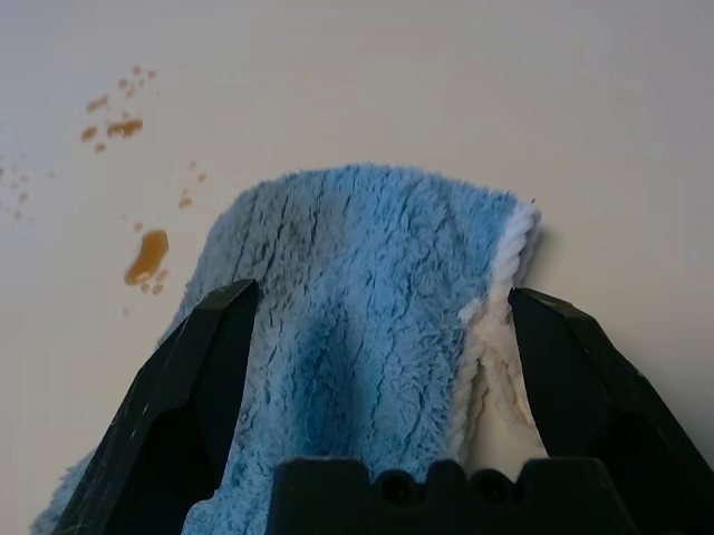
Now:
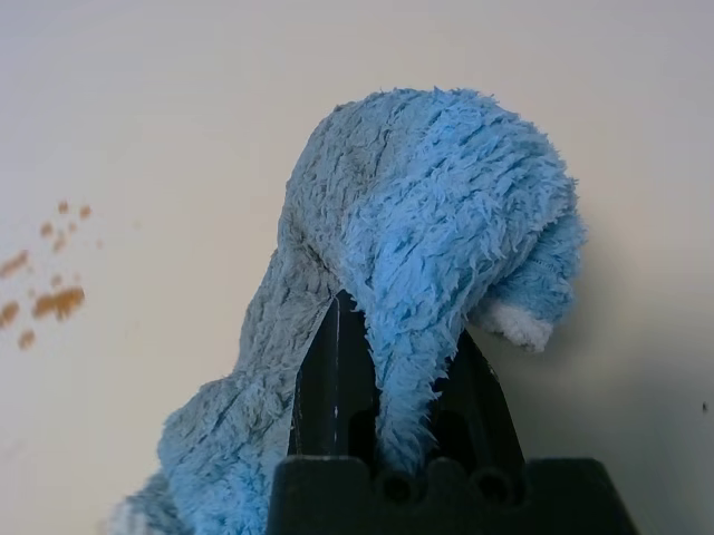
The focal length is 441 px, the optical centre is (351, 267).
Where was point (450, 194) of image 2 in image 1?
moved
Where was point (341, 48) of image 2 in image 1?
out of view
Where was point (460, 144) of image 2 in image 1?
moved
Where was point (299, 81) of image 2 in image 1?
out of view
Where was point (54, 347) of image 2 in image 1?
[129, 152]
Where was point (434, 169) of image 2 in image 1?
moved
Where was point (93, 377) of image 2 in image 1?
[153, 167]
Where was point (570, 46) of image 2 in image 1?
out of view
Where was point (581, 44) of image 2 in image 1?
out of view
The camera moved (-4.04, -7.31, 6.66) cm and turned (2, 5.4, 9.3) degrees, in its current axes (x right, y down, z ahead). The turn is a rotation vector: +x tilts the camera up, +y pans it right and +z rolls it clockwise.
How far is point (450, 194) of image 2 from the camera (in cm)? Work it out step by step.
Match in image 1: it moved, so can't triangulate
Depth by eye: about 8.6 cm
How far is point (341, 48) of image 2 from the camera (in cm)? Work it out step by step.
Match in image 1: out of view, so can't triangulate
Depth by eye: about 24.0 cm
